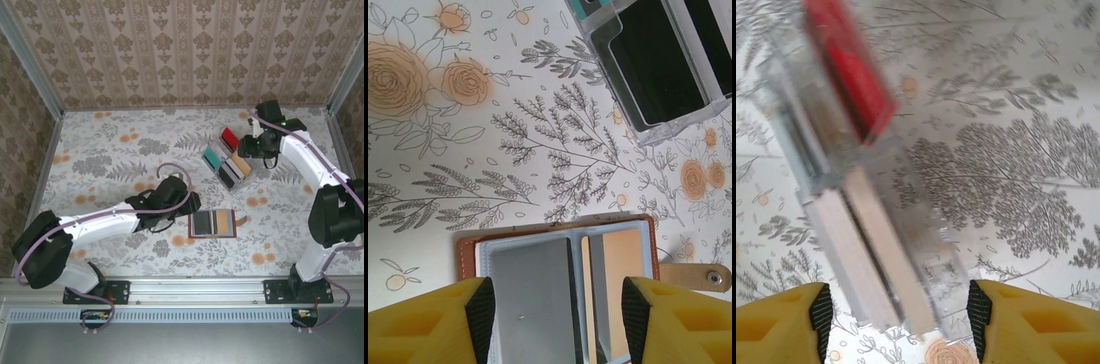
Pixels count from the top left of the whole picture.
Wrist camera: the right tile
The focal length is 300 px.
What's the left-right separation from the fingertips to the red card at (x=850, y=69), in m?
Left 0.024 metres
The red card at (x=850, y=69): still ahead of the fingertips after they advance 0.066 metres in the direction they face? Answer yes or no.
Yes
